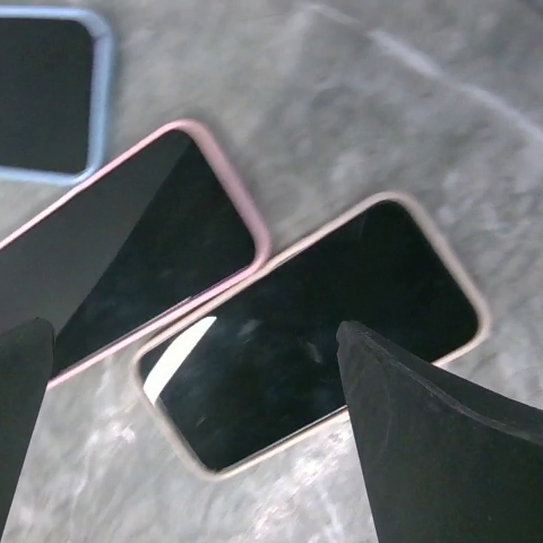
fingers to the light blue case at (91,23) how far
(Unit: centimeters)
About 14.9 centimeters.
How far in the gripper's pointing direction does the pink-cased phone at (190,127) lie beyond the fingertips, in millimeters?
About 101 millimeters.
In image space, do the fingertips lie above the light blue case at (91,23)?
No.
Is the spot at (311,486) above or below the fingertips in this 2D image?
Below.
